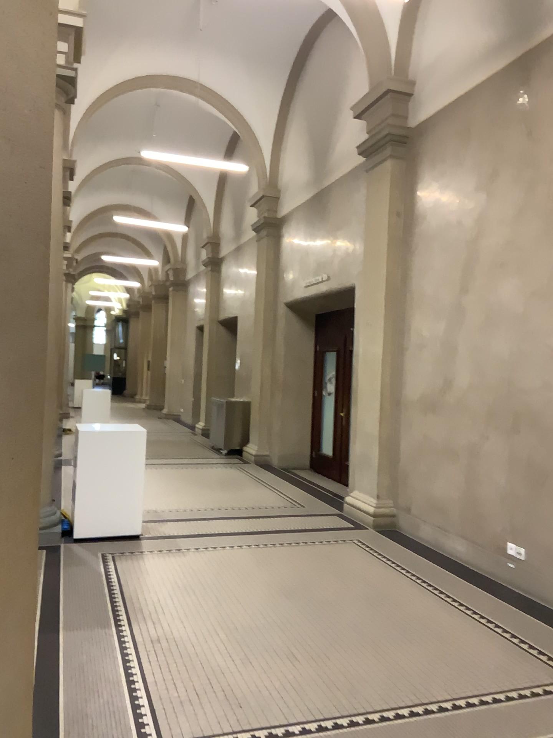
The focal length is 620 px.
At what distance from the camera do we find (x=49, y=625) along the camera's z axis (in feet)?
12.1

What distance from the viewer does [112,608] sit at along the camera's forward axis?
3.99m

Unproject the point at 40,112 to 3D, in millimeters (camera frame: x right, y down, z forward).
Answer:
(-613, -648, 1611)

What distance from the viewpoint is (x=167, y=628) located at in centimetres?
373

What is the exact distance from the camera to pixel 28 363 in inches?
61.6

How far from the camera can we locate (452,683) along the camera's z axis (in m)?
3.23

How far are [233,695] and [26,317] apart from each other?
2335 mm

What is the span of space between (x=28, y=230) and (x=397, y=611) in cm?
362

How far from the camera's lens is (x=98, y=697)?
295 cm

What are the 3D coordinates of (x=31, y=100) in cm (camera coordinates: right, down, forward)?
(-62, -66, 158)

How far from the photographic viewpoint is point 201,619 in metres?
3.89

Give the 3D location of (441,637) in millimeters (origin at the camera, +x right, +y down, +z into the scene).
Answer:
(1018, 1699, 3803)

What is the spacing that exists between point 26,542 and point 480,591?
4.10 meters

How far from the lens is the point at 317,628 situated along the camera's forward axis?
12.6 feet

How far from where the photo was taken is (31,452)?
5.18 ft
